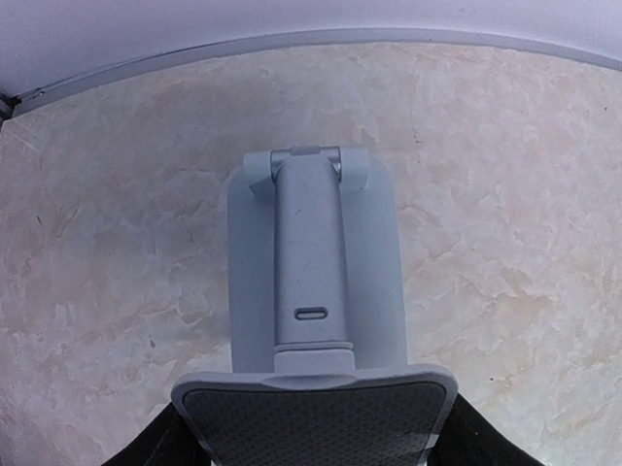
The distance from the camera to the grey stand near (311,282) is 8.4 cm.
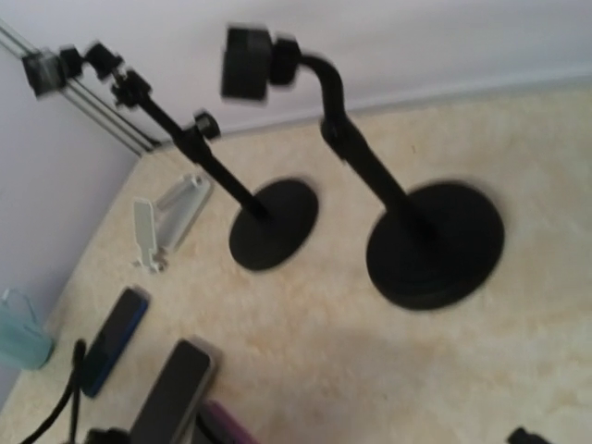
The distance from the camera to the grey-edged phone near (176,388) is 44.7 cm.
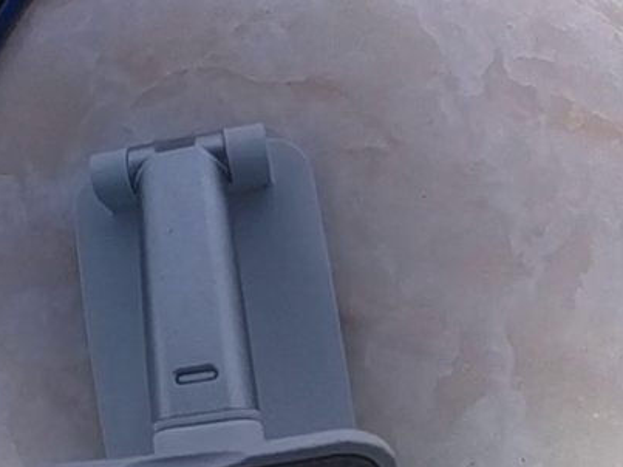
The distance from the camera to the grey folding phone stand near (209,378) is 10.2 cm.
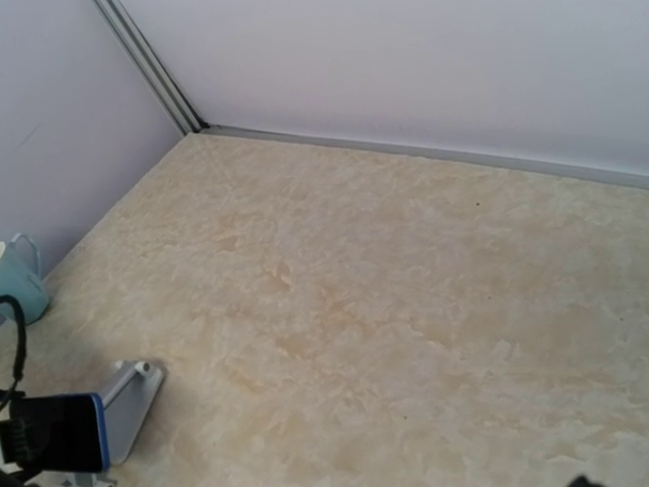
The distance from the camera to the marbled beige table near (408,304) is 48.7 cm.
